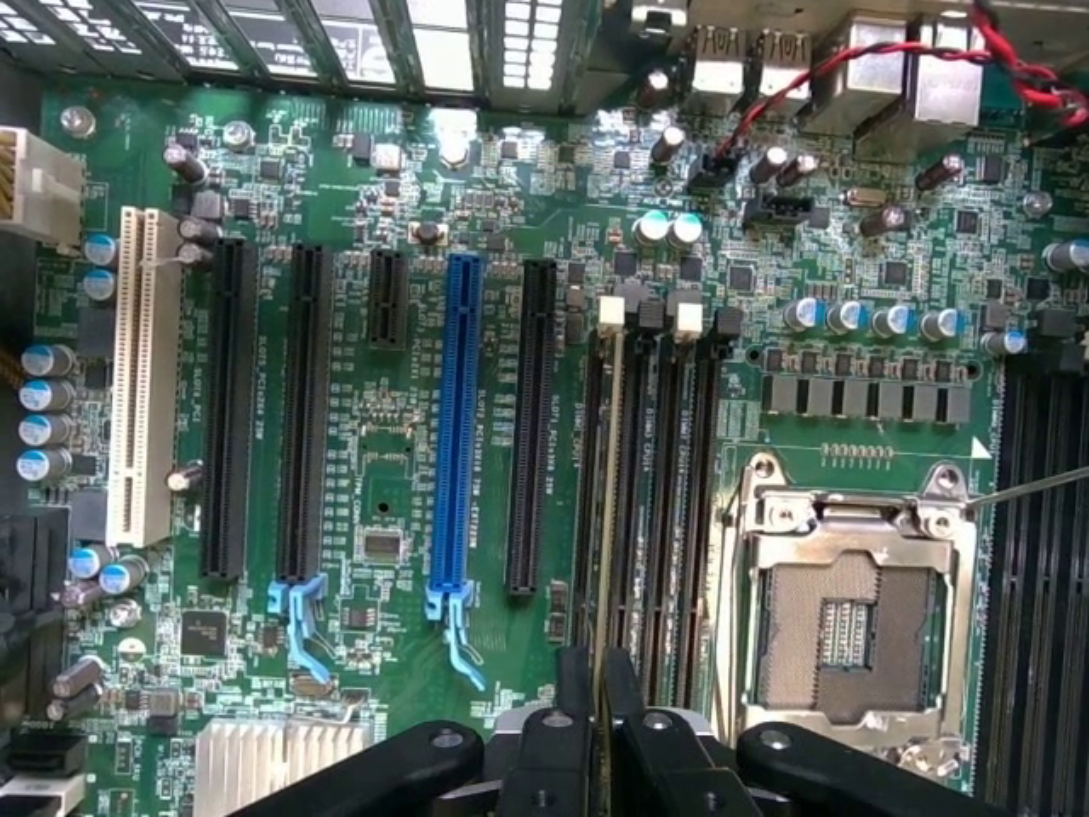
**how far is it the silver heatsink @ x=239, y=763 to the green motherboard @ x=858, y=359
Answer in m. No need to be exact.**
0.21 meters

